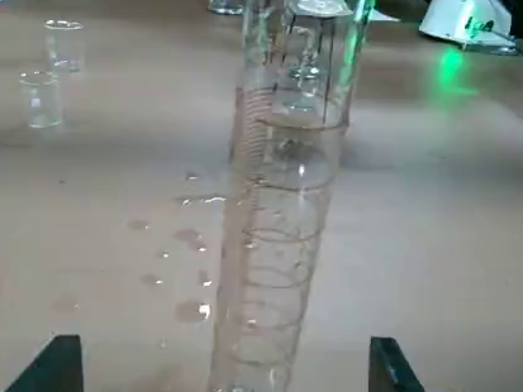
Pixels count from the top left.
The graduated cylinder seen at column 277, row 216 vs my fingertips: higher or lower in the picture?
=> higher
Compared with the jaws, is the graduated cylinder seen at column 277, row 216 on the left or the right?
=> right
